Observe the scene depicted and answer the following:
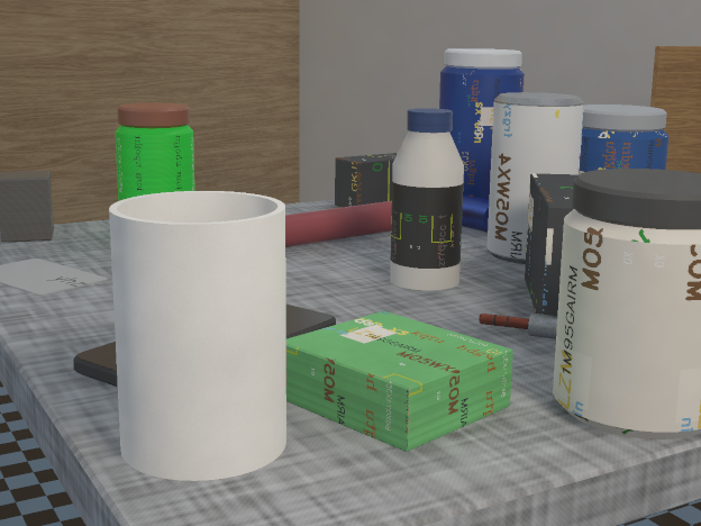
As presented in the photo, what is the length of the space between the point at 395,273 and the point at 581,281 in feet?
0.821

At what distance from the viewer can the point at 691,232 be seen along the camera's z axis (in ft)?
1.359

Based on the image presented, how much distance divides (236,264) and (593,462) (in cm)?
17.1

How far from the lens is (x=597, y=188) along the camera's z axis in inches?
16.87

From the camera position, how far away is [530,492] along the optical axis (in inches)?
15.44

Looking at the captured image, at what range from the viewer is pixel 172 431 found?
393 millimetres

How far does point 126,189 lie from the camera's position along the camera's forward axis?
0.796 meters

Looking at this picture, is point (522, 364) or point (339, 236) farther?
point (339, 236)

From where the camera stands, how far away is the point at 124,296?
1.282 feet

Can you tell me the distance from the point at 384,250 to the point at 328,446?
36.3cm

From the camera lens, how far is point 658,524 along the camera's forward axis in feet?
6.190

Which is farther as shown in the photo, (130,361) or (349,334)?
(349,334)

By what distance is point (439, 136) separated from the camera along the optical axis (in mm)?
653

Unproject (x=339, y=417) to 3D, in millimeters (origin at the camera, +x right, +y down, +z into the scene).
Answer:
(-5, 70, 450)

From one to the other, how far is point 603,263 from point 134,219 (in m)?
0.196

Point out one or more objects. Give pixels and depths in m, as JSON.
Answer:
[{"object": "jar", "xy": [154, 150], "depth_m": 0.782}, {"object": "can", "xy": [522, 152], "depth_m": 0.718}, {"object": "block", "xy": [25, 206], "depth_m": 0.783}, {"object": "bottle", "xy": [427, 205], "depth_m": 0.654}]

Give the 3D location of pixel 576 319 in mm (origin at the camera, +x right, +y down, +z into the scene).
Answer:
(101, 25, 443)

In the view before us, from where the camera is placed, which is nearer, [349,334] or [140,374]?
[140,374]
